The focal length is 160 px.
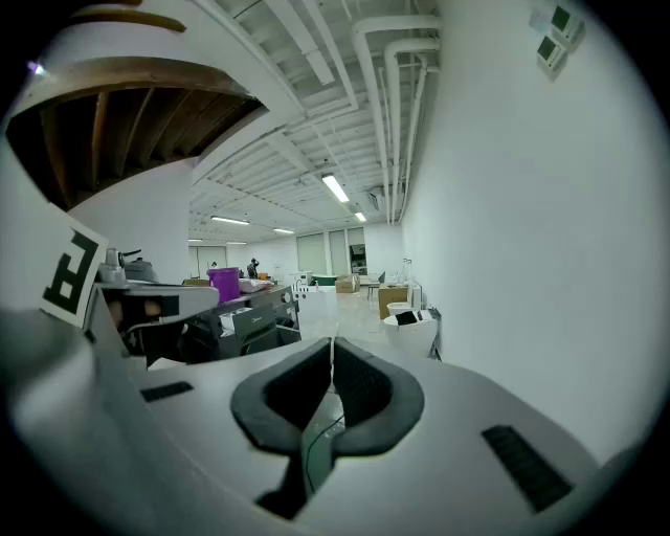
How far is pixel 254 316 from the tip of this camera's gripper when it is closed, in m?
0.60

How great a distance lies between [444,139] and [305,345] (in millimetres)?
1608

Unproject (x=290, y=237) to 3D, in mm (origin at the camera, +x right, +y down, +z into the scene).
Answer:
(-1645, -944, 5698)

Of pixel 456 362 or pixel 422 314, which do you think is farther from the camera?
pixel 422 314

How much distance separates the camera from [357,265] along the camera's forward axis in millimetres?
5514

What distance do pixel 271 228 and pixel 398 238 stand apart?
4312 millimetres

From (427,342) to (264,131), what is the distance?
2982 millimetres

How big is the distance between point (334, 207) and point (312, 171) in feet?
7.36

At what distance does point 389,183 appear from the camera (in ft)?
8.50

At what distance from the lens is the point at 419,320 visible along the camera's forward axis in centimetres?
168.8

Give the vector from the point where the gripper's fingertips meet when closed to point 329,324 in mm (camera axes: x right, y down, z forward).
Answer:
(-111, 1261, 3123)

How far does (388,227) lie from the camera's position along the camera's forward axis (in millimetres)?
5038

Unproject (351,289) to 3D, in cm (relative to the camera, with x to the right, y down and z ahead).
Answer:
(57.6, 94.7, 545.2)

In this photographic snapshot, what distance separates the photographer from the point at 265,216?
4.38m

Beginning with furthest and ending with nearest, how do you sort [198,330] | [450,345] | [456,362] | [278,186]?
1. [278,186]
2. [450,345]
3. [456,362]
4. [198,330]

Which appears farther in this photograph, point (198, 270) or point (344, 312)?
point (198, 270)

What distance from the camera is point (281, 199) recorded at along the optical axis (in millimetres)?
3560

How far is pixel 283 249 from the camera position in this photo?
226.29 inches

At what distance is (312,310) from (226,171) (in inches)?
128.38

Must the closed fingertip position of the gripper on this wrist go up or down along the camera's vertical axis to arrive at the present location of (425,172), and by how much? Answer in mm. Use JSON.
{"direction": "up", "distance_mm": 1202}

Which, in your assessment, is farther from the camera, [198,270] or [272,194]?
[198,270]

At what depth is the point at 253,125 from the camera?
1120 millimetres

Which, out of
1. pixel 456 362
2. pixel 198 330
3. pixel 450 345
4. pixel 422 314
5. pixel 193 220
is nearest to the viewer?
pixel 198 330

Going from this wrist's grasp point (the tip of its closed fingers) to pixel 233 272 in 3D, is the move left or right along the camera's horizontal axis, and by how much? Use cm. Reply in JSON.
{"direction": "left", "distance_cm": 50.5}

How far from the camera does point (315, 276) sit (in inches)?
230.05

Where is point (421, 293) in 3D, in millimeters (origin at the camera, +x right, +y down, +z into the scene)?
(1575, 568, 2632)

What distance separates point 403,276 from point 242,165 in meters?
4.62
